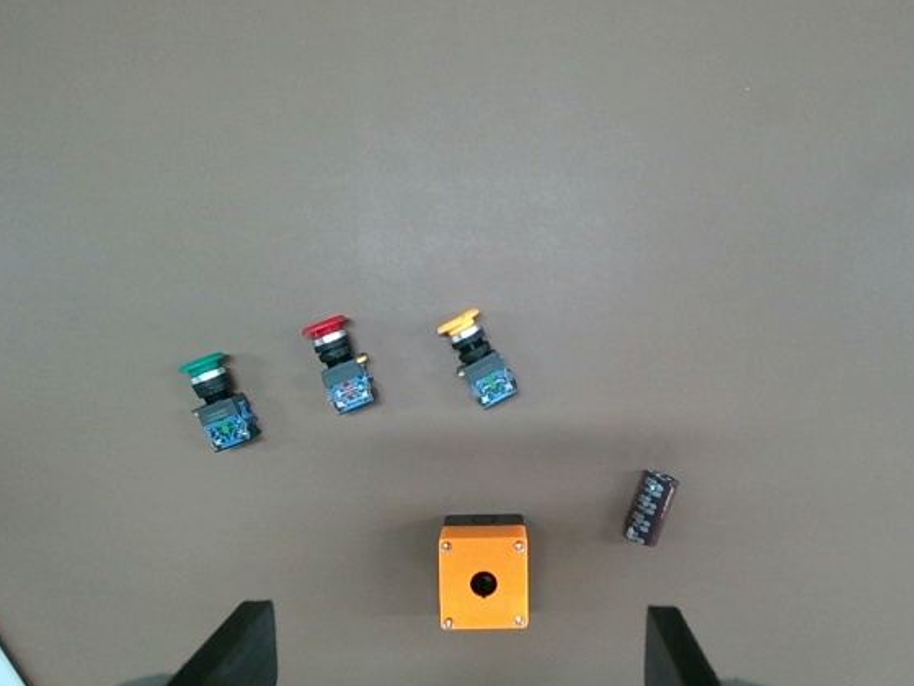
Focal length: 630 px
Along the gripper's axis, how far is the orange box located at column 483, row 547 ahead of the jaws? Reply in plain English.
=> 13.2 inches or so.
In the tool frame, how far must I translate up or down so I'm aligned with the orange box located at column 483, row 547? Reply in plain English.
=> Move 4.2 inches down.
